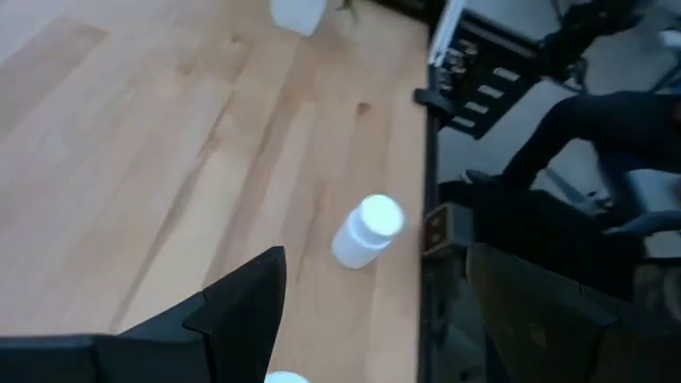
Question: In this picture, the white pot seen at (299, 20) is left of the gripper or right?
Answer: left

Question: Would you need to slide right to line up with the round cap seen at (381, 216)? True or false?
Answer: true

Question: How far forward of the tool tip is the white pot, along the tool axis? Answer in m. Leave out the unit.
Answer: 0.388

